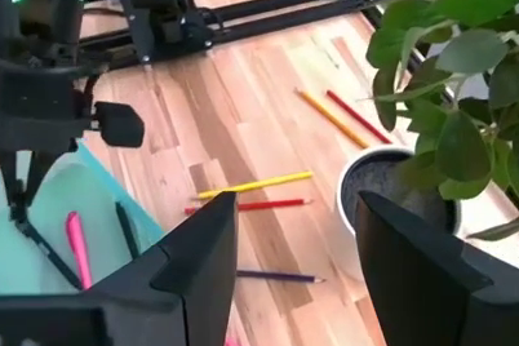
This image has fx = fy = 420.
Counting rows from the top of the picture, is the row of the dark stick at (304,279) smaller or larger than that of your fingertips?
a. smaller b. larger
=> b
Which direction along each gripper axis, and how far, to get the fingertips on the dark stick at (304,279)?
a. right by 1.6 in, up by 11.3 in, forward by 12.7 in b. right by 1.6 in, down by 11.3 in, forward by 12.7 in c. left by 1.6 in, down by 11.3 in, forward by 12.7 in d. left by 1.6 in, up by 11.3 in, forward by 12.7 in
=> b
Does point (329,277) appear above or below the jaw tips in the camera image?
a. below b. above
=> a
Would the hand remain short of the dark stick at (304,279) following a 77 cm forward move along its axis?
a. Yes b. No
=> b
